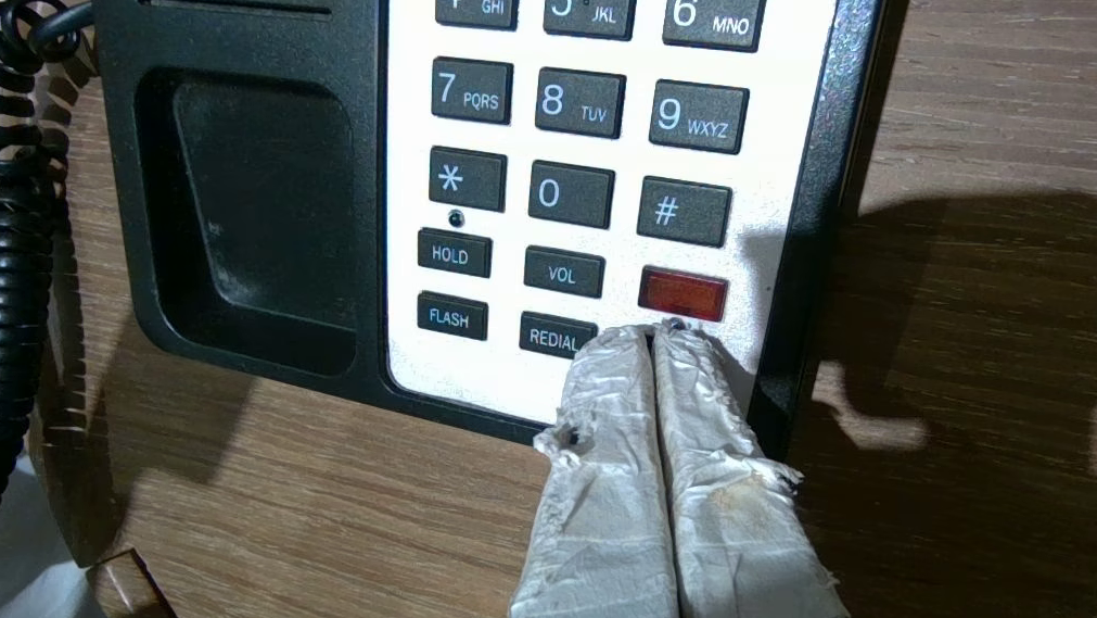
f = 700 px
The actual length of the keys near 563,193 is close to 1.4 cm.
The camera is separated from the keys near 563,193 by 11.6 cm.
